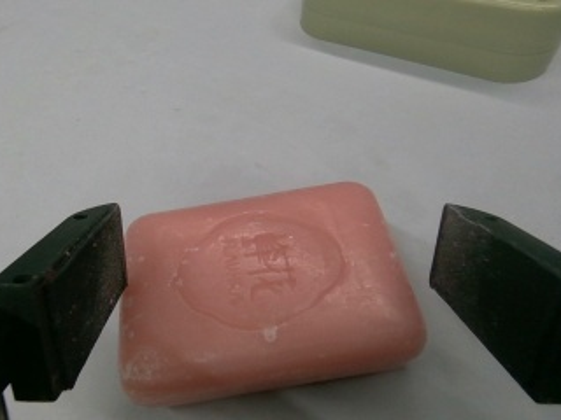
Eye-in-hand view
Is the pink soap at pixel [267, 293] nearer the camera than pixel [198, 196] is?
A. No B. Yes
B
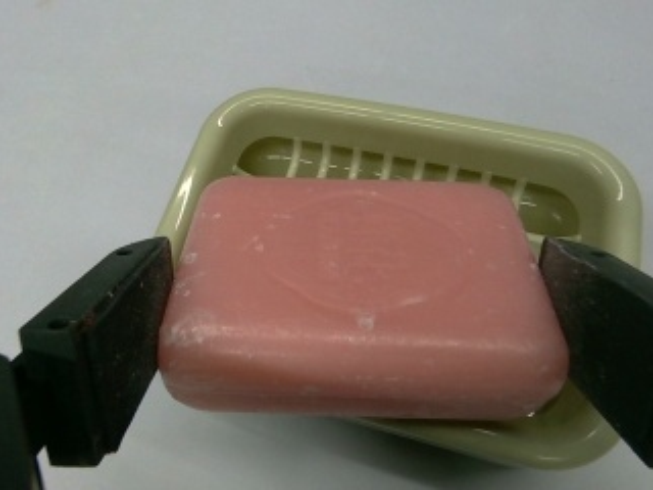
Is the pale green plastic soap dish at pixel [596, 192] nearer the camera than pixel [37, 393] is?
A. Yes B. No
B
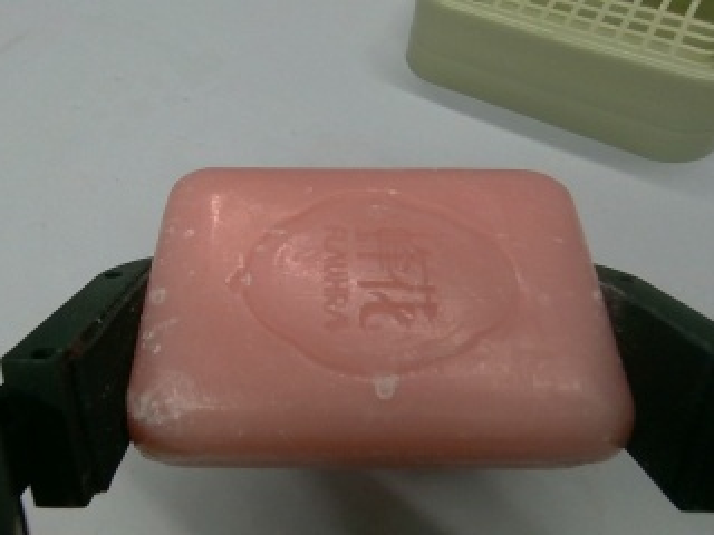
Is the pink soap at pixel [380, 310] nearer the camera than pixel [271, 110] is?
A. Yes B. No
A
